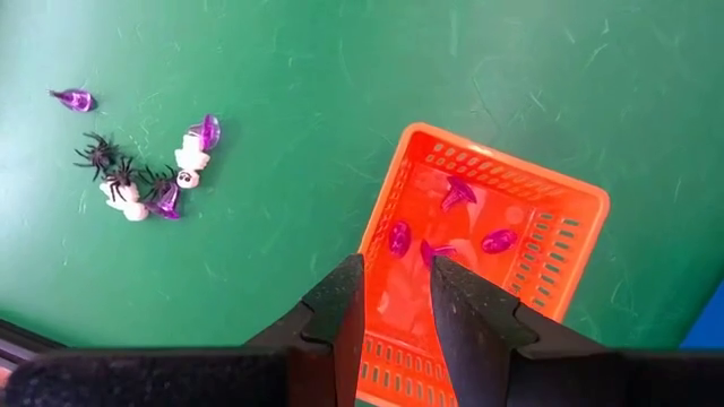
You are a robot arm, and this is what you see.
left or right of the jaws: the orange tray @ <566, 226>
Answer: Right
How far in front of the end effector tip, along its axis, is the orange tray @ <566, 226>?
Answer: 9.6 centimetres
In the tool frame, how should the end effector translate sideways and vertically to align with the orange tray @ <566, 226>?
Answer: Right by 10.5 centimetres, down by 2.6 centimetres
